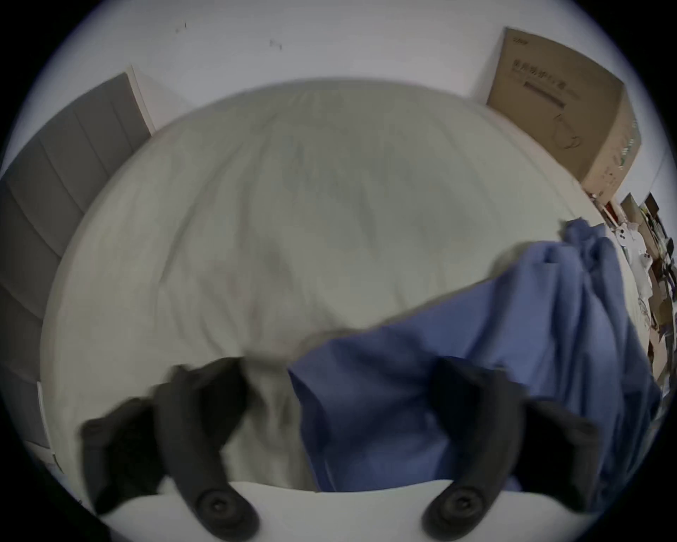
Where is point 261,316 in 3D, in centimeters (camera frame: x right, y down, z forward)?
(-3.9, 2.3, 9.5)

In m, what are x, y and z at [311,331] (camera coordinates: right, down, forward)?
(-0.013, 0.028, 0.091)

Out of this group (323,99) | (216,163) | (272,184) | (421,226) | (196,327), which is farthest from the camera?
(323,99)

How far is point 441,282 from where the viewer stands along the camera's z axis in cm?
10.1

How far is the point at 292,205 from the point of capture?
131 mm

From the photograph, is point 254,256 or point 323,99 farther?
point 323,99

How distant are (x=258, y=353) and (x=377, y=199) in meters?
0.12

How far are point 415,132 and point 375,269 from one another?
0.686ft

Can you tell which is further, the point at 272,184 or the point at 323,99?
the point at 323,99

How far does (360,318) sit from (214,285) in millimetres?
85

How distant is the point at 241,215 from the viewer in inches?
5.08

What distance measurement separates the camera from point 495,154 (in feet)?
0.63

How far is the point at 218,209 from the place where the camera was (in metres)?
0.13

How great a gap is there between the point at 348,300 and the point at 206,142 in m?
0.32

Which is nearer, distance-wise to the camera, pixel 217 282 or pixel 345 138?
pixel 217 282

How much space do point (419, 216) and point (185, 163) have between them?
0.29m

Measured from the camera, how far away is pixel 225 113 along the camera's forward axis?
309mm

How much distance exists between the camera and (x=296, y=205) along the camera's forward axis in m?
0.13

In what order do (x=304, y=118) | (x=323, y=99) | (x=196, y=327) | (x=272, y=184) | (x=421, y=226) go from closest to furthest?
1. (x=196, y=327)
2. (x=421, y=226)
3. (x=272, y=184)
4. (x=304, y=118)
5. (x=323, y=99)

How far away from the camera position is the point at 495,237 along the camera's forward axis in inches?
4.60

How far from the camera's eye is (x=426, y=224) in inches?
4.77

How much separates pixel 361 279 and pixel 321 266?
0.075 ft

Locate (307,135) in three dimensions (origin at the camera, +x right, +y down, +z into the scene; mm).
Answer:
(-34, -152, 189)
